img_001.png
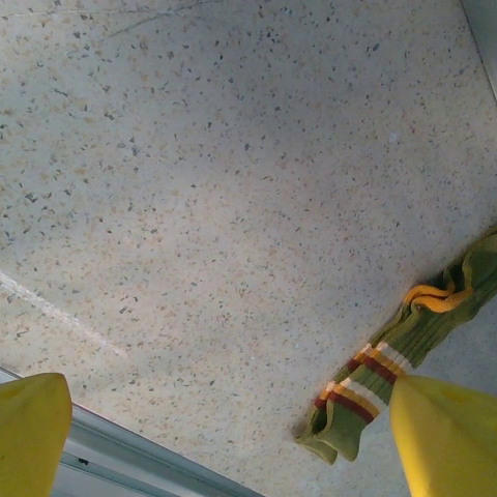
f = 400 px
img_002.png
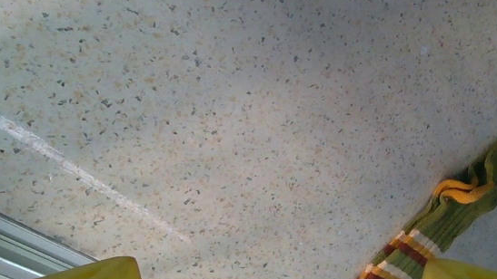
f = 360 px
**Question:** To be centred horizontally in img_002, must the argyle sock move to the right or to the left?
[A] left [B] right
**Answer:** A

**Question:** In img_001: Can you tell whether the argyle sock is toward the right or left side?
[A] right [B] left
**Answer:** A

